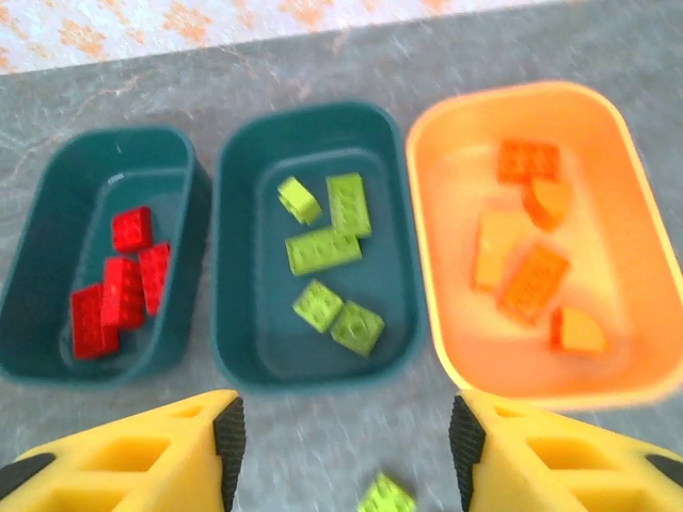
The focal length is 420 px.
Fill the blank with left or right so the sentence is correct for the camera view: 'The gripper is not to the ___ of the orange lego seen at (x=537, y=280).'

right

If someone looks at a mirrored copy of this photo, which side, left or right, should they search for the orange lego seen at (x=537, y=280)?

left

Suppose two copies of the orange tub seen at (x=624, y=280) slid sideways at the same speed in opposite directions. Which way, left or right, is the one that exits the photo last going?

left

Printing this photo line by line beginning at the top, would the orange lego seen at (x=537, y=280) start printing later than the green brick seen at (x=345, y=189)?

yes

